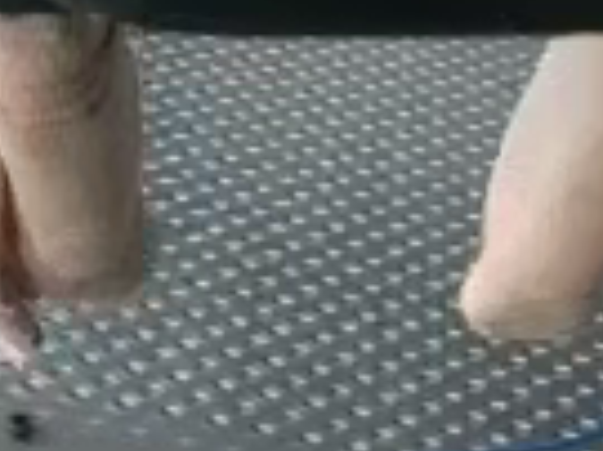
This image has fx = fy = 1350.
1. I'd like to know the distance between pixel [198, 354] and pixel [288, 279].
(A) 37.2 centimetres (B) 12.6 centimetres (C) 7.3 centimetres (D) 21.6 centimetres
C
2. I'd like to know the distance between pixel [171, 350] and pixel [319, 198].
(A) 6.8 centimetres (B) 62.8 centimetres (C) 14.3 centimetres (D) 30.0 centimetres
C
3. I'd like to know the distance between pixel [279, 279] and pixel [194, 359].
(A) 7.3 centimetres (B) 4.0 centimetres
A
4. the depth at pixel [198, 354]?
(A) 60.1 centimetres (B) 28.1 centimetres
A
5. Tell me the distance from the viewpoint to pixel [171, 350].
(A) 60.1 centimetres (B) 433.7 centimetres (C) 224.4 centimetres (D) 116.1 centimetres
A
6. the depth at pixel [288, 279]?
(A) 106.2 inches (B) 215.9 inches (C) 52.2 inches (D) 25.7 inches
D
